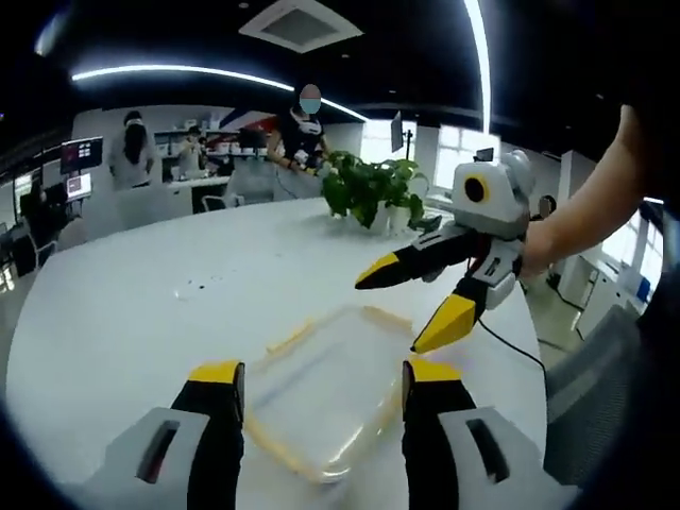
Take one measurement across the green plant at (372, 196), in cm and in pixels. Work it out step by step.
Real size ≈ 21.1 cm
Endpoints: (368, 227), (377, 163)
Apparent size = sqrt((377 - 368)^2 + (227 - 163)^2) = 65 px
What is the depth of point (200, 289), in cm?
35.2
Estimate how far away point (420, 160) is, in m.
5.123
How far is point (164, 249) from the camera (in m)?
0.488
